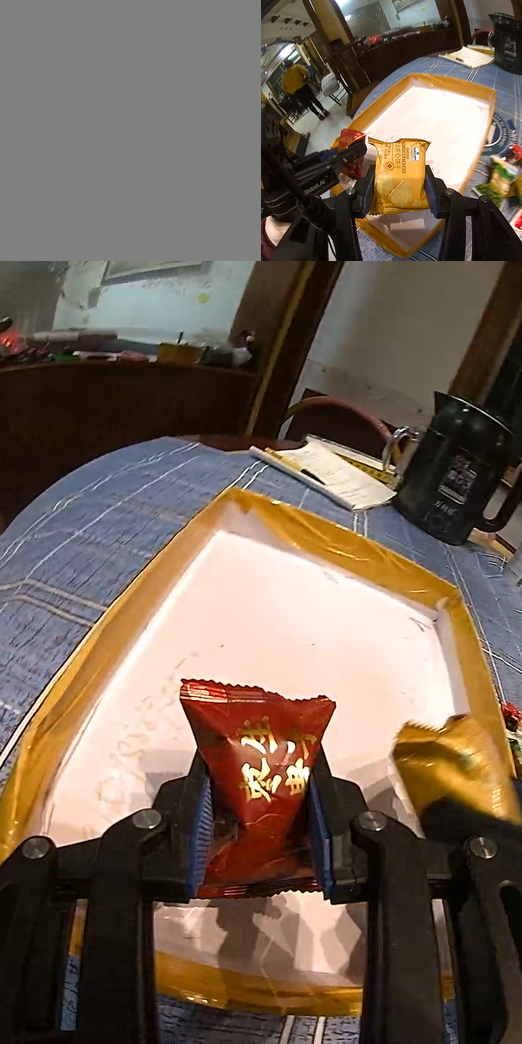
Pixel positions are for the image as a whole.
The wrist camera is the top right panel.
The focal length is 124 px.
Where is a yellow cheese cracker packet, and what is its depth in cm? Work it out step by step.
Position in the image: (400, 175)
Edges: (374, 176), (425, 177)
Size in pixels = sqrt((425 - 374)**2 + (177 - 176)**2) = 51 px
True size ~ 4.4 cm
Distance = focal length * true size / size in pixels = 124 * 4.4 / 51 = 10.7 cm
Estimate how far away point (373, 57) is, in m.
1.060
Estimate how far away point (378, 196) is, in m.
0.097
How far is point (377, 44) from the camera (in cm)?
102.3
